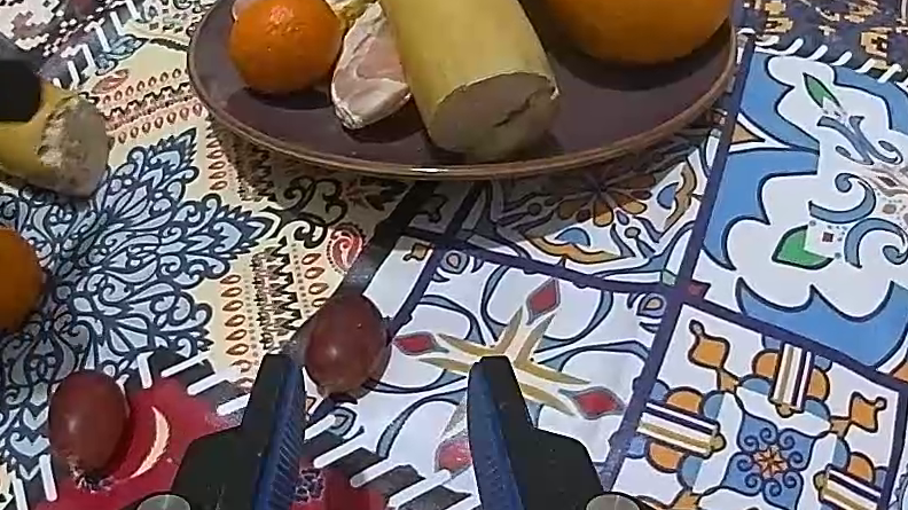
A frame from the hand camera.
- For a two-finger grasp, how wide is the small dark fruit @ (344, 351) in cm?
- around 2.0cm
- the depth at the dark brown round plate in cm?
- around 20.7cm
